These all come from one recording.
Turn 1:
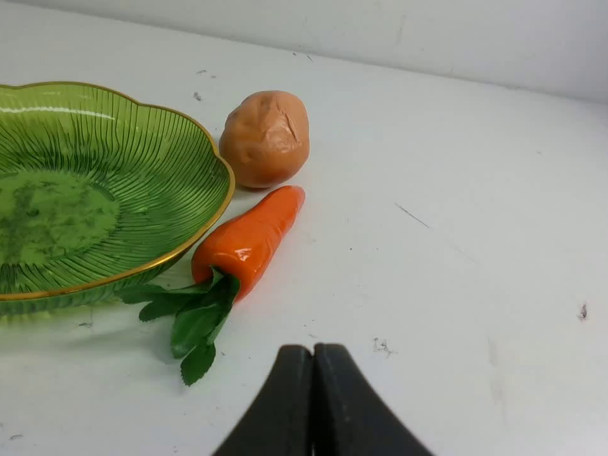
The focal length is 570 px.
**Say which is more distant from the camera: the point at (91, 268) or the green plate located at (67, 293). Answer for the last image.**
the point at (91, 268)

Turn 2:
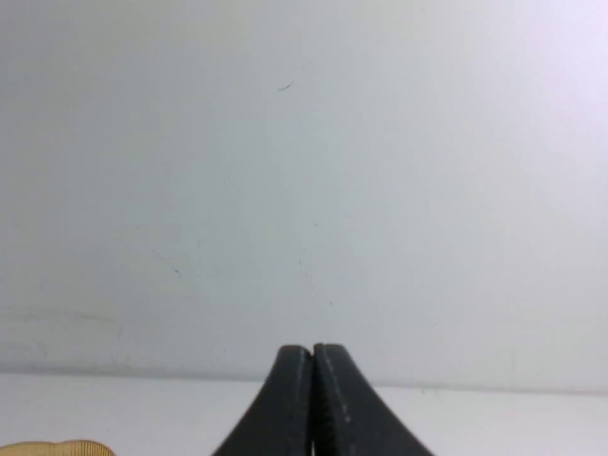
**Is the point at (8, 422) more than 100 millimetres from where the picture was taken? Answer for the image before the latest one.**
Yes.

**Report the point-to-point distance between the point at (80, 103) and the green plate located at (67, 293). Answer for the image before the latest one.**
It's about 222 millimetres.

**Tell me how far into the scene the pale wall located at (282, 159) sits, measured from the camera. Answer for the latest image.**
Somewhere near 682 millimetres.

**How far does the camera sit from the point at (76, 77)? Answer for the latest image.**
Estimated at 652 millimetres.

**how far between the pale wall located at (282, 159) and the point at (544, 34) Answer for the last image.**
About 319 millimetres apart.

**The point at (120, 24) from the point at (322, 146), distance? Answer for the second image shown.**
About 264 millimetres, straight-line.

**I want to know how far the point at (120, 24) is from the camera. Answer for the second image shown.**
I'd estimate 636 millimetres.

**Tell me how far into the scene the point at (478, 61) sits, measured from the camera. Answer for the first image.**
The point at (478, 61) sits about 748 millimetres away.

